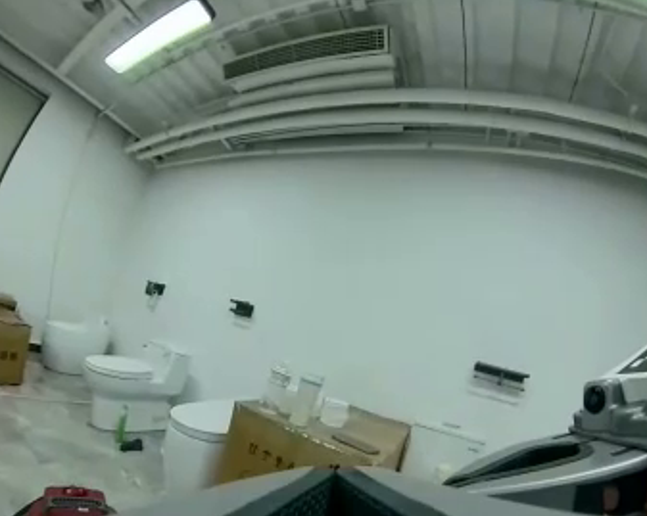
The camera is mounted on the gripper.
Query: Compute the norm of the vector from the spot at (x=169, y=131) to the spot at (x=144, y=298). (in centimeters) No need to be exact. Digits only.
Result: 175
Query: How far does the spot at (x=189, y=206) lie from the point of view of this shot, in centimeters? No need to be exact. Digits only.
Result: 296
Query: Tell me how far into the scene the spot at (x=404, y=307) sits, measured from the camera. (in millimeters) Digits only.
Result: 1731
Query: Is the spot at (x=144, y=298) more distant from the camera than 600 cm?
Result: no
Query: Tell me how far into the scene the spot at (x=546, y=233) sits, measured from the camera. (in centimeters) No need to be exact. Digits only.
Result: 158
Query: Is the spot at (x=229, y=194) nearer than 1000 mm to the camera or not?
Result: no
